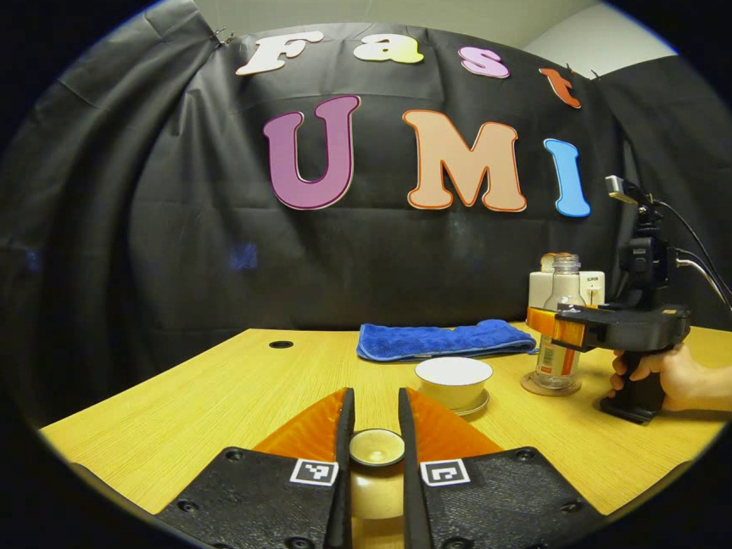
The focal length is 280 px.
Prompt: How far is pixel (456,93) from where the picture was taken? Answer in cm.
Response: 58.7 cm

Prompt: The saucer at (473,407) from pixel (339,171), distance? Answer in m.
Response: 0.539 m

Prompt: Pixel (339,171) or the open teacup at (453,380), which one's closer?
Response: The open teacup at (453,380)

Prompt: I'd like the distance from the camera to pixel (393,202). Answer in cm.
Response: 61.6 cm

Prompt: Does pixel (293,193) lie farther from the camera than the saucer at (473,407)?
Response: Yes

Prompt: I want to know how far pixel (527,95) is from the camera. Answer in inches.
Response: 23.2 in

